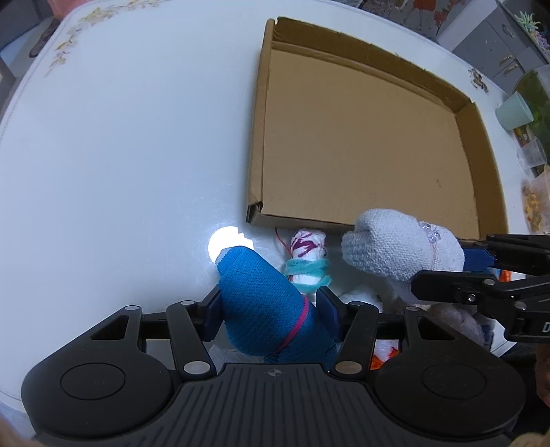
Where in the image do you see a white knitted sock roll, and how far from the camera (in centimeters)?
(396,248), 14.6 centimeters

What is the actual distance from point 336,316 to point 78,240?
194 mm

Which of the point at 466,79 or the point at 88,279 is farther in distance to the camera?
the point at 466,79

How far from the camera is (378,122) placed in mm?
241

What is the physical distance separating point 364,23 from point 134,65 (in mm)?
347

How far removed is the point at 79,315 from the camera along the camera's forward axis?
0.497 feet

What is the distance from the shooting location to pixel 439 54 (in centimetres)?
33.6

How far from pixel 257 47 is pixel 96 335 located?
0.30 m

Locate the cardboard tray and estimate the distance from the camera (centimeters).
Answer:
(256, 145), 16.5 centimeters

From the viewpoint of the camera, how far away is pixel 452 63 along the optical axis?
1.126ft

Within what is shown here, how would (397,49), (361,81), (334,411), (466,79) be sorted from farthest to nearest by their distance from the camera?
(466,79) > (397,49) > (361,81) > (334,411)

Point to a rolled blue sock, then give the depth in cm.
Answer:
(264,310), 13.0 cm

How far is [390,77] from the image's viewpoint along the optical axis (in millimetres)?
255

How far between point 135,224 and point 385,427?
19.4 centimetres

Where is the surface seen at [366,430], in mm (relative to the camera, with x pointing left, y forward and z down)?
(-18, 38, 39)

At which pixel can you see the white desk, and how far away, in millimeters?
(121,154), 181 millimeters

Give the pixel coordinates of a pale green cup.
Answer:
[513,116]

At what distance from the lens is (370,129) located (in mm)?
236

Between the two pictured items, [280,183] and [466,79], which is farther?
[466,79]

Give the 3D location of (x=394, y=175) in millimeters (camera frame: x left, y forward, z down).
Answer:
(-118, 231, -58)

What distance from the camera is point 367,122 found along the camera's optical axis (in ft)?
0.78

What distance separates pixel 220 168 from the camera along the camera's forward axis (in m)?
0.20
